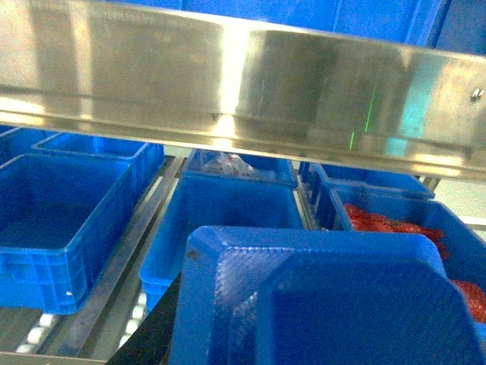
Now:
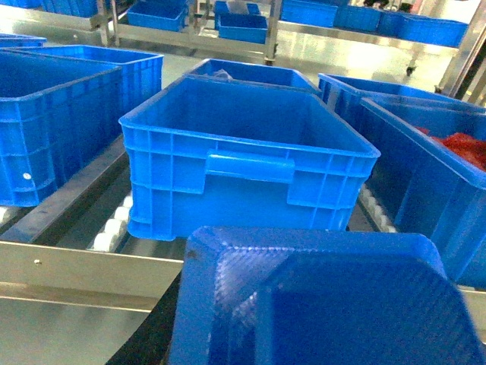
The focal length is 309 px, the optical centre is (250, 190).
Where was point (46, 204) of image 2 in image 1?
[83, 315]
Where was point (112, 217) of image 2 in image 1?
[131, 316]
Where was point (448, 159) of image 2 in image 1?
hidden
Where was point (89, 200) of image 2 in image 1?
[112, 301]
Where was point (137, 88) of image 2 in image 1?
[144, 168]
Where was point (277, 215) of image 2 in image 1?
hidden
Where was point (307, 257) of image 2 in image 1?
on the gripper
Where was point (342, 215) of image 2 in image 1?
hidden
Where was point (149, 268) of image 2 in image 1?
out of view
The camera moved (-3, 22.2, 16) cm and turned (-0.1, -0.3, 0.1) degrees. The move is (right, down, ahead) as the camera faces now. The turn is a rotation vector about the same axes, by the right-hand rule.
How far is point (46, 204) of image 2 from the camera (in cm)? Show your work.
Same point in image 1: (83, 315)
Lens distortion: small
Corrected for the turn = (83, 315) rotated by (0.1, 0.3, -0.1) degrees = (85, 314)
Shift in y = 314 - 204 = 110 px
Pixels from centre = 314 - 190 = 124 px
Depth = (focal length × move down - pixels from centre × move ahead) / shift = (309 × 22.2 - 124 × 16) / 110 = (6859.8 - 1984) / 110 = 4875.8 / 110 = 44.3 cm
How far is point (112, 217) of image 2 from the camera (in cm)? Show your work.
Same point in image 1: (131, 316)
Lens distortion: small
Corrected for the turn = (131, 316) rotated by (0.1, 0.3, -0.1) degrees = (133, 315)
Shift in y = 315 - 217 = 98 px
Pixels from centre = 315 - 190 = 125 px
Depth = (focal length × move down - pixels from centre × move ahead) / shift = (309 × 22.2 - 125 × 16) / 98 = (6859.8 - 2000) / 98 = 4859.8 / 98 = 49.6 cm
